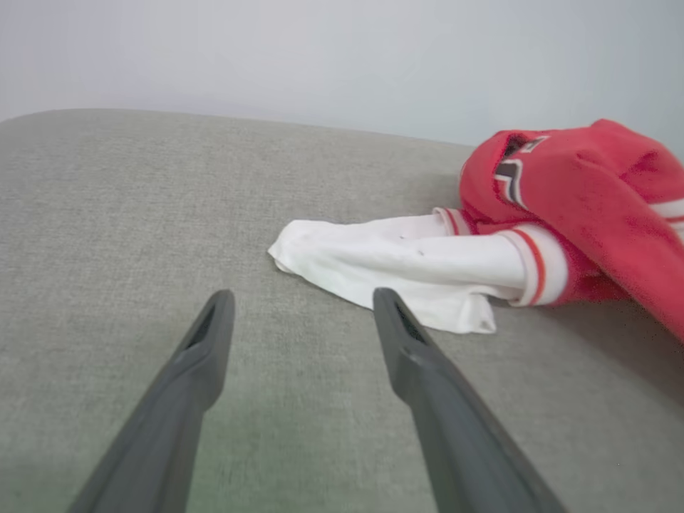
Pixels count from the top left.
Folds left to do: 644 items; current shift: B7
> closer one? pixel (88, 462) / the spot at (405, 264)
pixel (88, 462)
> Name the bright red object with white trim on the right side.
a piece of clothing
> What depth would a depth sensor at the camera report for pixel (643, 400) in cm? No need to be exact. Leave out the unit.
19
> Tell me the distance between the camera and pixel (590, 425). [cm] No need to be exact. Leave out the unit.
17
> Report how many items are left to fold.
644 items
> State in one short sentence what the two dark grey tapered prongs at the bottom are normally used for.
They are used for gripping and picking up objects.
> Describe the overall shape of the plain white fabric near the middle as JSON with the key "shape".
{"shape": "elongated"}
